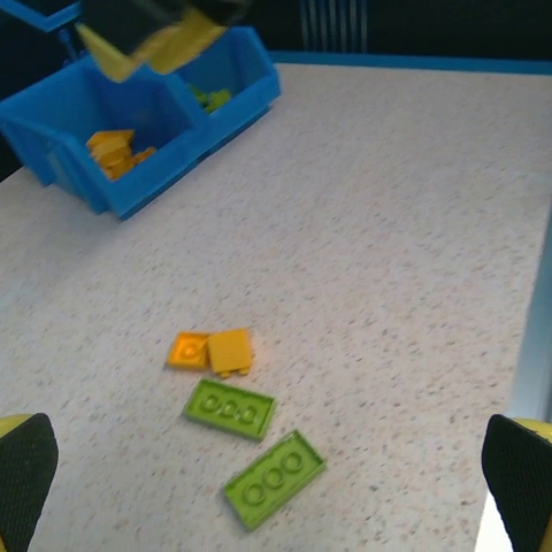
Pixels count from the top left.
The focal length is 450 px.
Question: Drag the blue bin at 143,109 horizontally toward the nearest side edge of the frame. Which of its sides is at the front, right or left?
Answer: left

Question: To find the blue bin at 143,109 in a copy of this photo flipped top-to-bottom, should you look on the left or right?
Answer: left

